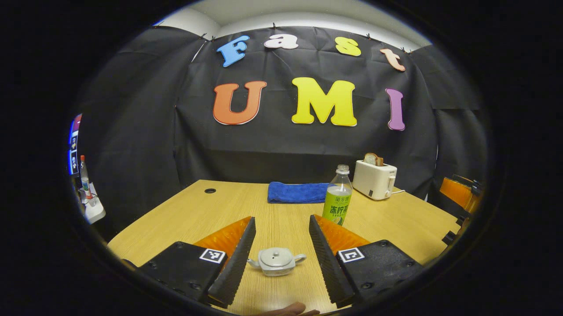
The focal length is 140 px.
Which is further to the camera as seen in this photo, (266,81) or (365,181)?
(266,81)

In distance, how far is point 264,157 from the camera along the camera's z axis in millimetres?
677

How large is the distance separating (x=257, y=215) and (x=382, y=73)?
1.12m

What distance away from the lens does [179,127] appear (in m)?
0.68

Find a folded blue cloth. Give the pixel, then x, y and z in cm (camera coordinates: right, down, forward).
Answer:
(297, 192), at (6.3, 14.4, 54.4)

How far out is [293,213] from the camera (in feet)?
1.39

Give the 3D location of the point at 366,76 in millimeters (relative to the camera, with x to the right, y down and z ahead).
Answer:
(509, -576, 572)

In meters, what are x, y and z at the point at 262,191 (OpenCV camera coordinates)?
(-0.081, 0.153, 0.601)

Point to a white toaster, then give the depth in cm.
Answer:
[374, 179], 46.2 cm

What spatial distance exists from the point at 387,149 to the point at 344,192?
603 millimetres

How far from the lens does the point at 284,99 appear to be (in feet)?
2.14

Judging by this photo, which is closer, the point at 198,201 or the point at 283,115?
the point at 198,201

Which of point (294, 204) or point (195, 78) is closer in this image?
point (294, 204)

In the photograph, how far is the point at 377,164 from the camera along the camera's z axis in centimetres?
50.0

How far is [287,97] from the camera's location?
2.134 feet

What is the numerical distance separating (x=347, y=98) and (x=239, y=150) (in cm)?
63.7

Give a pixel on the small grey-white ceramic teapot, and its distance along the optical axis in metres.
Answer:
(276, 260), 0.144 metres

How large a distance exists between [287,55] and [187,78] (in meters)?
0.68

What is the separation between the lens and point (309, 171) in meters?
0.67

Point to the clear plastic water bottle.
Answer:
(338, 195)

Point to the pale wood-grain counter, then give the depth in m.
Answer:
(281, 210), 0.436 m

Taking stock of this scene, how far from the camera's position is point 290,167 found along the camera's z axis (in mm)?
676
